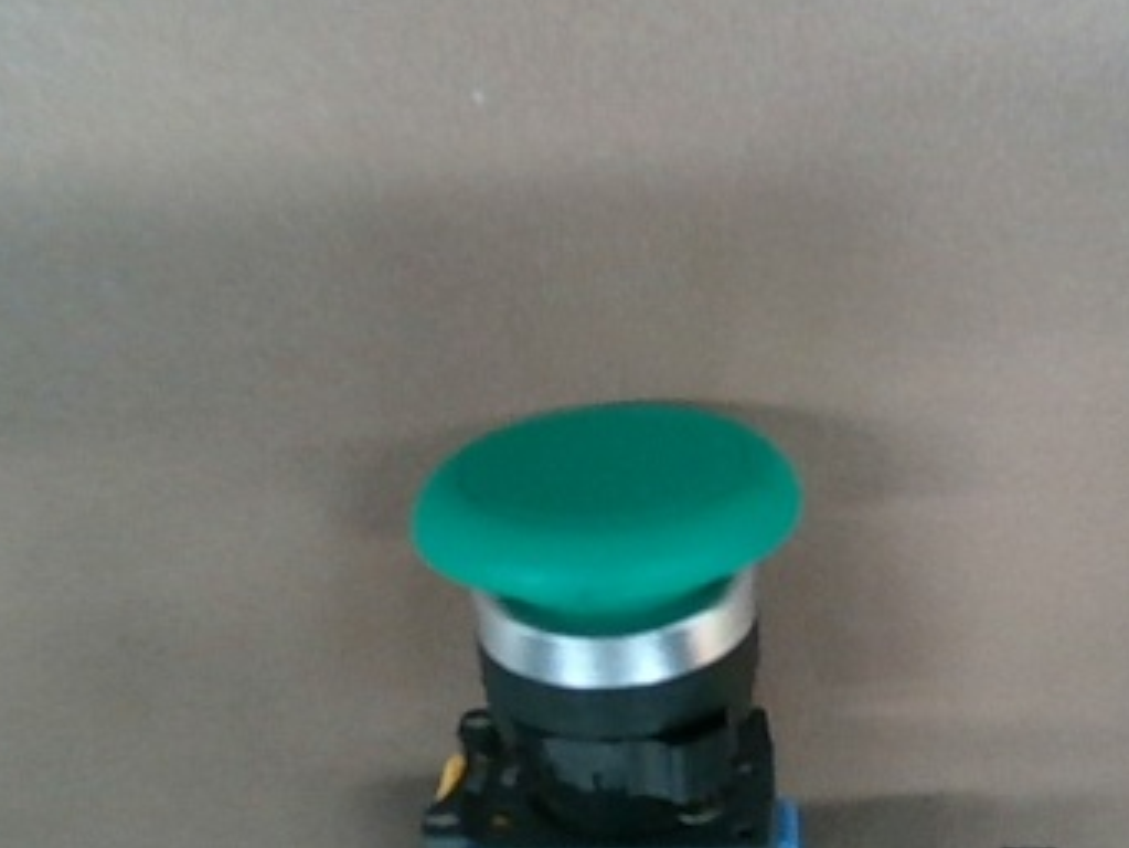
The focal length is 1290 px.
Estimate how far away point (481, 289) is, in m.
0.14
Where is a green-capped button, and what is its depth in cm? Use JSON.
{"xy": [600, 518], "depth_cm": 12.4}
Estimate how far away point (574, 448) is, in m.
0.14
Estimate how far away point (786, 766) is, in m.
0.16
